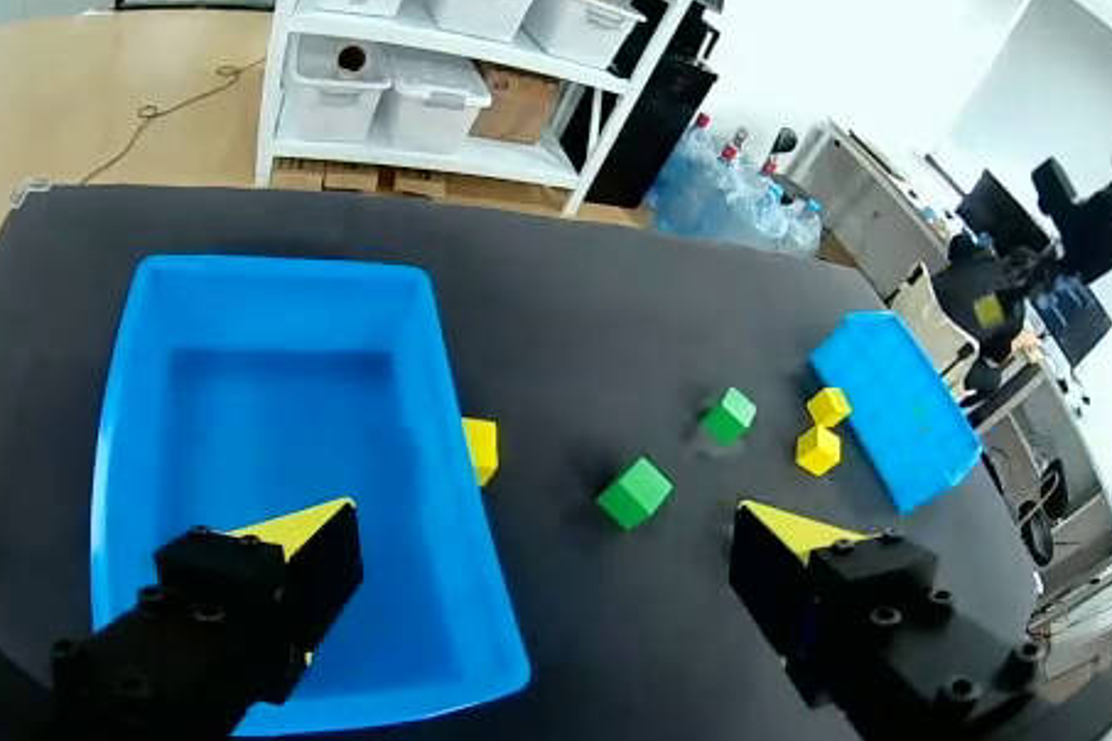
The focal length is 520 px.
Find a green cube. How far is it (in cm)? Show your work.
Pixel: (632, 499)
Edge pixels: (613, 517), (658, 471)
Span in the image = √((658 − 613)² + (517 − 471)²) = 64 px
True span ≈ 4.0 cm
Distance = focal length × true span / span in the image = 520 × 4.0 / 64 = 32.5 cm
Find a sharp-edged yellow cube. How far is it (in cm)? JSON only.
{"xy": [479, 430], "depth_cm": 29.3}
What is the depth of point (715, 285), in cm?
56.3
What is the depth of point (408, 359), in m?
0.298
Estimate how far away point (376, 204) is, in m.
0.426
